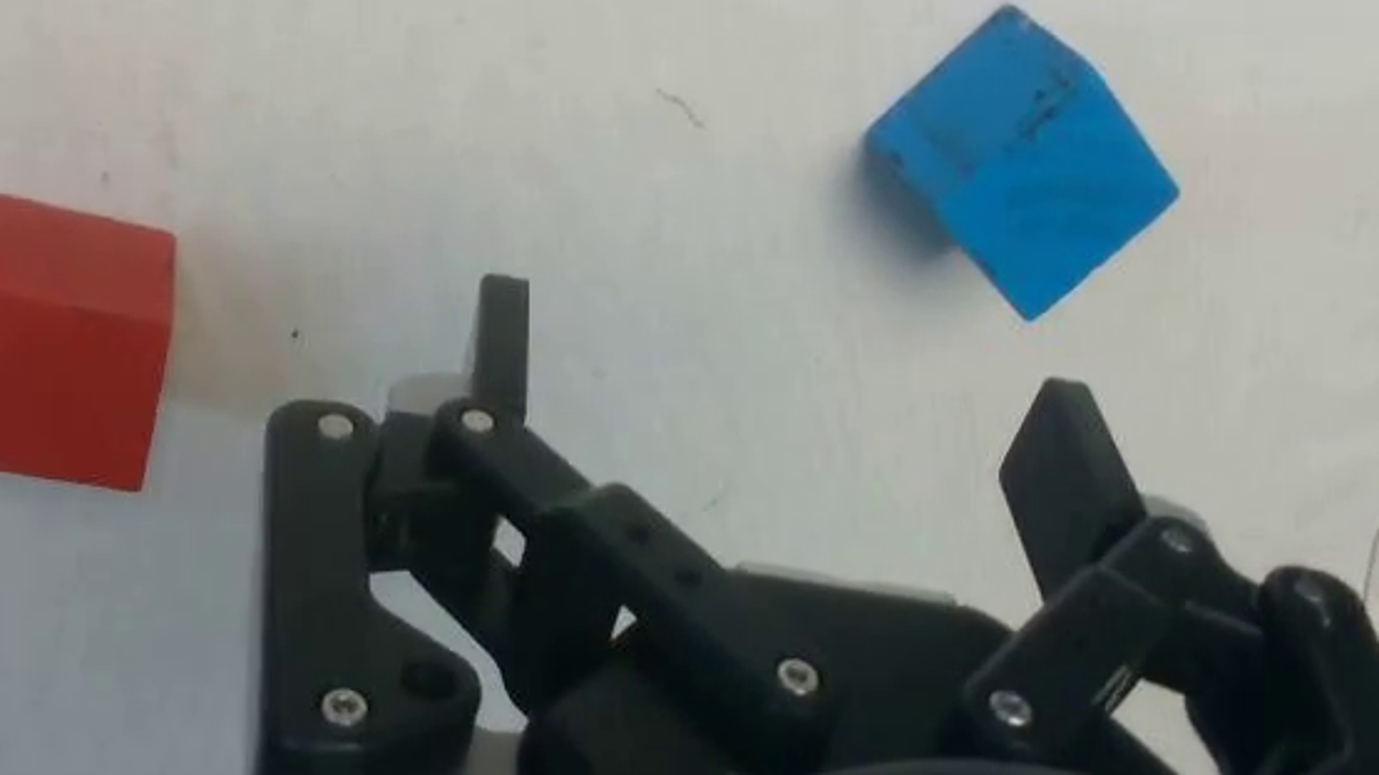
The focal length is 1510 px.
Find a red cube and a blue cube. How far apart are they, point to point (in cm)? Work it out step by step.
Red cube: pixel (53, 339), depth: about 35.0 cm
Blue cube: pixel (1019, 160), depth: about 37.1 cm
Difference across the image: about 23.3 cm
Depth difference = 37.1 - 35.0 = 2.1 cm
Straight-line distance = sqrt(difference across the image^2 + depth difference^2) = sqrt(23.3^2 + 2.1^2) = 23.4 cm
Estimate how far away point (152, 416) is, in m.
0.37
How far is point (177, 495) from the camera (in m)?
0.44
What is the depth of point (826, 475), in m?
0.48
